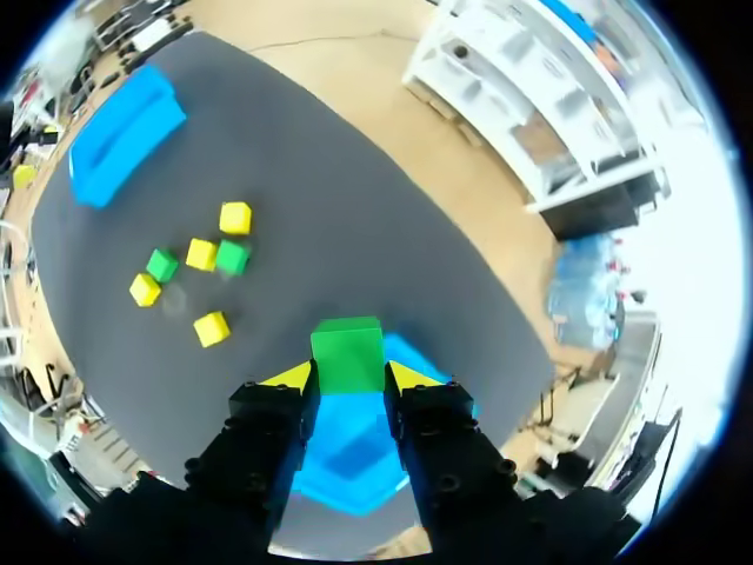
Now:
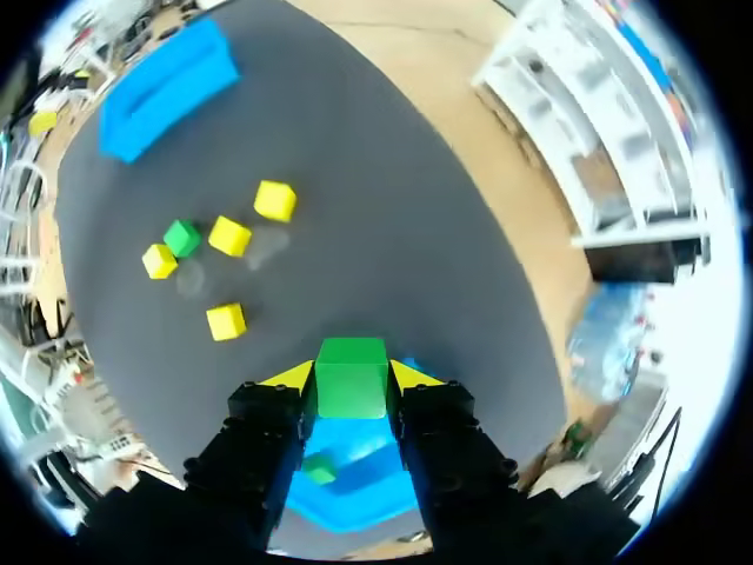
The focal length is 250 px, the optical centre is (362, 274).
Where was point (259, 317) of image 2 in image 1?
[240, 320]
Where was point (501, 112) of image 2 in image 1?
[435, 102]
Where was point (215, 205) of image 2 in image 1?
[186, 231]
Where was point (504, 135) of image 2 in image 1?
[442, 124]
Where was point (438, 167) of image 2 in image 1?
[369, 163]
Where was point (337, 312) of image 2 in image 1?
[305, 301]
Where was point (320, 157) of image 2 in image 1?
[268, 174]
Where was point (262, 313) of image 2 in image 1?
[243, 316]
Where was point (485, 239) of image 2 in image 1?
[422, 215]
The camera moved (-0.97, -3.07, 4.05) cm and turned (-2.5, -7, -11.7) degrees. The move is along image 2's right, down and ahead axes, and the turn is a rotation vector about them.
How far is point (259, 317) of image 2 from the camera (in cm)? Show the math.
Match in image 1: (240, 320)
Lens distortion: too large to triangulate
Depth ≈ 25.3 cm
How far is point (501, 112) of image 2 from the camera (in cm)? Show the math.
Match in image 1: (435, 102)
Lens distortion: too large to triangulate
Depth ≈ 101.1 cm
